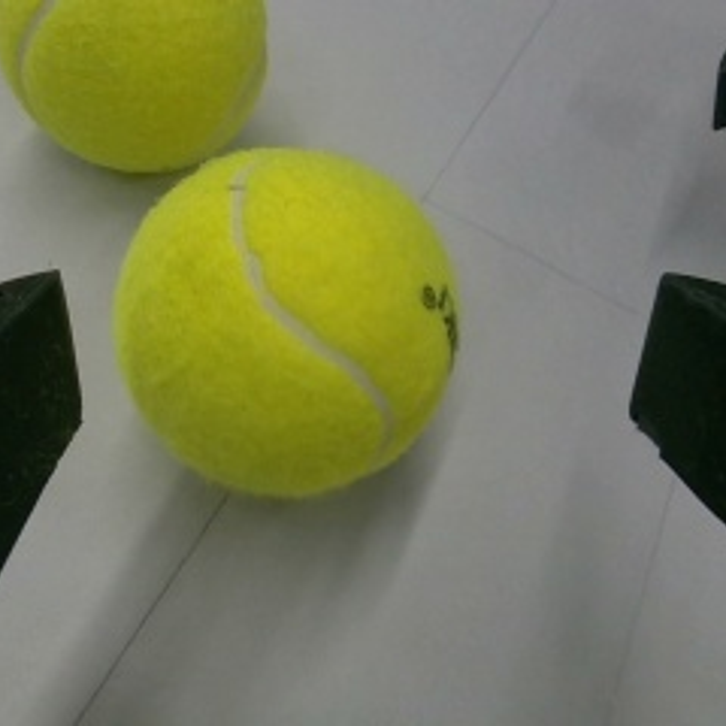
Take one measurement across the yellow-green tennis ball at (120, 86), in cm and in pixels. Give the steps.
Real span ≈ 5.8 cm
Edges: (13, 86), (258, 86)
Span in the image = 258 - 13 = 245 px
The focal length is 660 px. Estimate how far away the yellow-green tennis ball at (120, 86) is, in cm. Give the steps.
Distance from the camera = focal length × real span / span in the image = 660 × 5.8 / 245 = 15.6 cm
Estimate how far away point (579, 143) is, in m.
0.222
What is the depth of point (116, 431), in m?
0.150
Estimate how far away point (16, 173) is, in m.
0.181
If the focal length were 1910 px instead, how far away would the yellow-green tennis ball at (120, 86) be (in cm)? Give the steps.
Distance from the camera = focal length × real span / span in the image = 1910 × 5.8 / 245 = 45.2 cm
